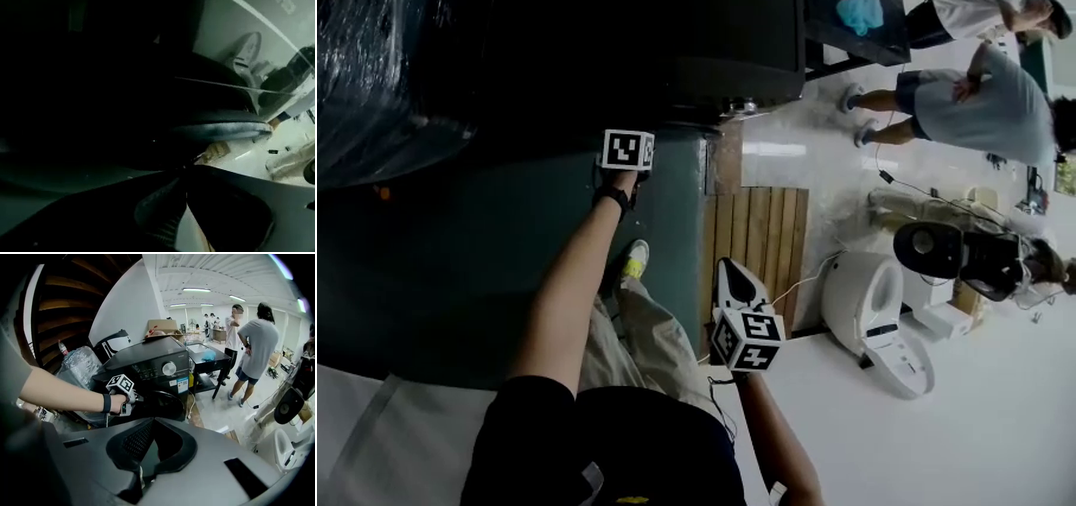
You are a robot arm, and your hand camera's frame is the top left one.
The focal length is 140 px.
Q1. What distance separates pixel (306, 127) from the camera?
(A) 210 centimeters
(B) 307 centimeters
A1. A

Q2. In terms of depth, which comes first from the camera: pixel (281, 131) or pixel (267, 148)?
(A) pixel (281, 131)
(B) pixel (267, 148)
A2. B

Q3. What's the distance between pixel (306, 127) and pixel (281, 160)?
(A) 44 centimeters
(B) 21 centimeters
(C) 195 centimeters
(D) 92 centimeters
A3. C

Q4. camera to pixel (281, 160) distance pls
(A) 142 centimeters
(B) 287 centimeters
A4. A

Q5. Report the point-to-point distance between pixel (267, 148) and pixel (281, 131).
(A) 46 centimeters
(B) 65 centimeters
(C) 32 centimeters
A5. B

